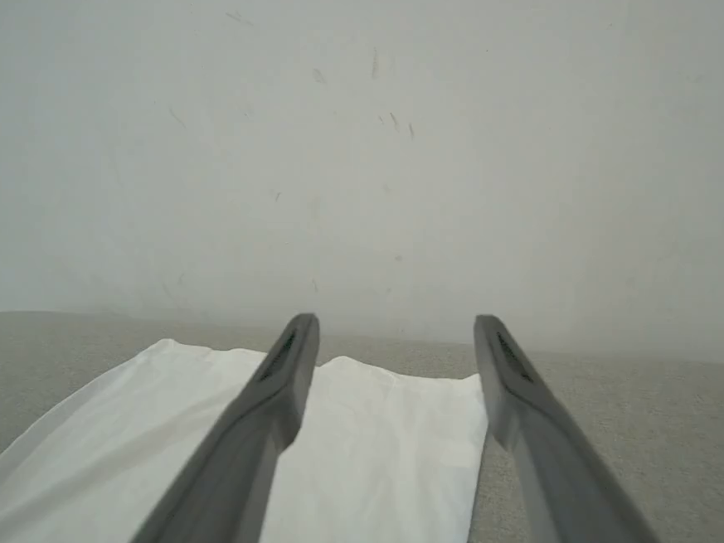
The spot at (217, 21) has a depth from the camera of 18 inches.
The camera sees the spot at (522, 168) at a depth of 16 inches.
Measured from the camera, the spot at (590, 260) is 17 inches away.
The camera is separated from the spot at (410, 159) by 18 inches.
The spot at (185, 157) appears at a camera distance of 21 inches.
